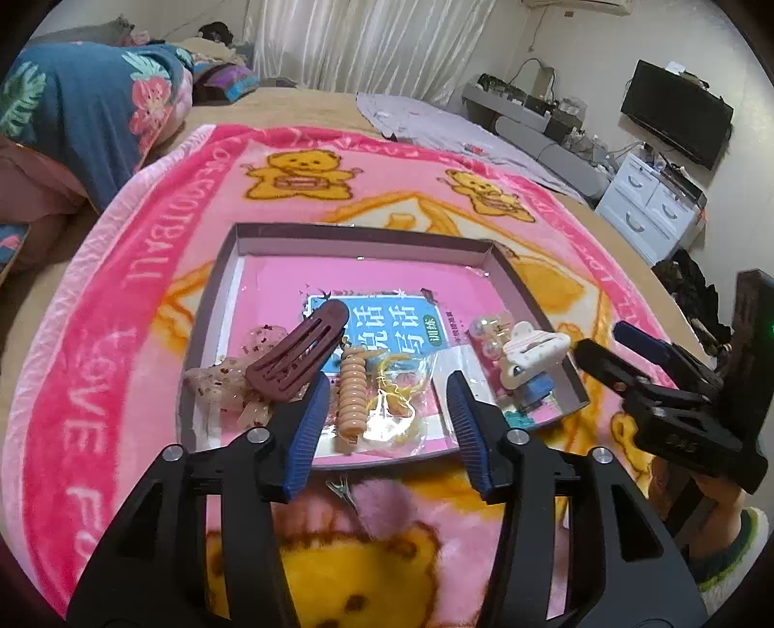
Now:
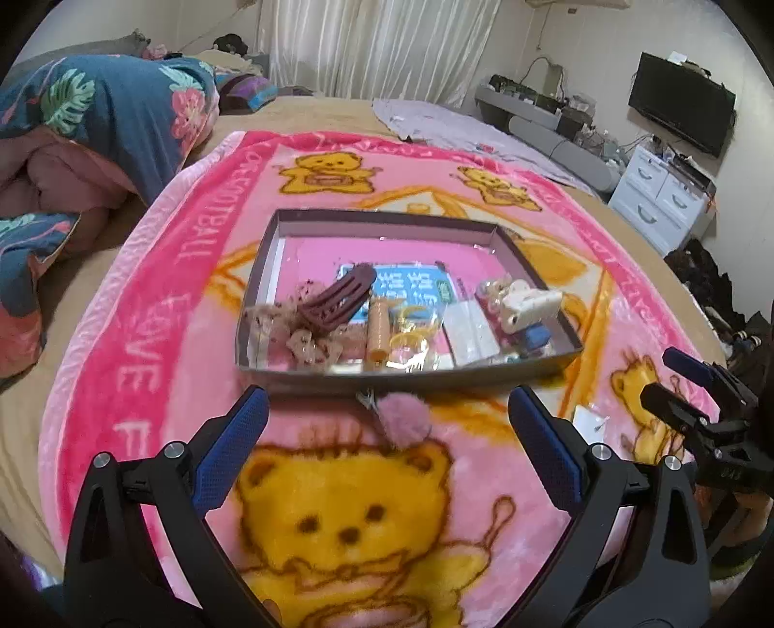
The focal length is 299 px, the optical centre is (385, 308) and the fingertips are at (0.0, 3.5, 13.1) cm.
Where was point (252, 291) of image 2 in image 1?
[198, 338]
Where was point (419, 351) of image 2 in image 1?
[402, 416]
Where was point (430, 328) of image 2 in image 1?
[416, 387]
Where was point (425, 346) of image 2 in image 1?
[410, 411]
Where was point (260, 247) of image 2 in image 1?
[213, 273]
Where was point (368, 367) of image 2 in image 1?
[341, 445]
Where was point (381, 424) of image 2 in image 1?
[358, 517]
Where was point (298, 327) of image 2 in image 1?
[250, 398]
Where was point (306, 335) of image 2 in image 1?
[261, 410]
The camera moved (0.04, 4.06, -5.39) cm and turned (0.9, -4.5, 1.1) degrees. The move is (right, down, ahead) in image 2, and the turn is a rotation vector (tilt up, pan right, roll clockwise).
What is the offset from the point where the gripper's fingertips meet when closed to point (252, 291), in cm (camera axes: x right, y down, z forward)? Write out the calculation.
In image 1: (198, 338)
Lens distortion: too large to triangulate
Depth by eye ≈ 23.7 cm
Right of the camera ≈ -11.4 cm
Down from the camera ≈ -1.5 cm
From the fingertips = (right, down, depth) − fingertips = (-11.4, -1.5, 23.7) − (0.0, 3.5, 13.1) = (-11.4, -5.0, 10.6) cm
Would closing now pinch that exact spot? no
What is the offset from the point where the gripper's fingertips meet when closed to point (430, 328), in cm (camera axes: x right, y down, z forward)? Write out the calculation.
In image 1: (416, 387)
Lens distortion: small
Corrected for the turn = (416, 387) rotated by (-0.9, 4.5, -1.1) degrees = (442, 392)
Disparity in y = 392 − 328 = 64 px
Pixels from centre = 392 − 308 = 84 px
Depth = (focal length × move down − pixels from centre × move ahead) / disparity = (299 × 4.06 − 84 × (-5.39)) / 64 = (1213.94 − (-452.76)) / 64 = 1666.7 / 64 = 26.0 cm
Right of the camera = (x − centre x) × depth / focal length = (430 − 385) × 26.0 / 299 = 3.9 cm
Down from the camera = (y − centre y) × depth / focal length = (328 − 308) × 26.0 / 299 = 1.7 cm
From the fingertips = (right, down, depth) − fingertips = (3.9, 1.7, 26.0) − (0.0, 3.5, 13.1) = (3.9, -1.8, 12.9) cm
Would closing now pinch that exact spot? no
